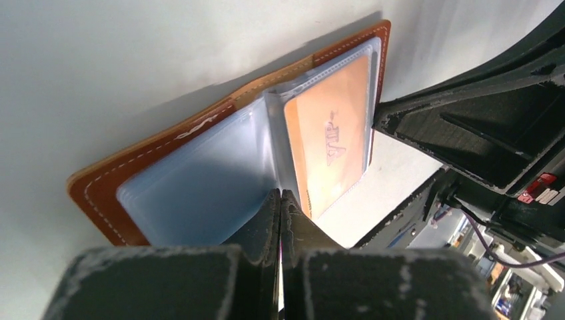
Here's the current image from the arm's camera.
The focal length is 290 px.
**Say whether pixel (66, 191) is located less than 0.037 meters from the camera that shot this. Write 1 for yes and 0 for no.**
0

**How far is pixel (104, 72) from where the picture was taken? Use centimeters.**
7.8 centimeters

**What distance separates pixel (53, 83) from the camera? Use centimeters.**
7.2 centimeters

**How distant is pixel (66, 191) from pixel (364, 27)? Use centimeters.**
14.5 centimeters

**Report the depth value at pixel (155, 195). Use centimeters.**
9.9 centimeters

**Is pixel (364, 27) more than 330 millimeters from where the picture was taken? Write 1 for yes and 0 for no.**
0

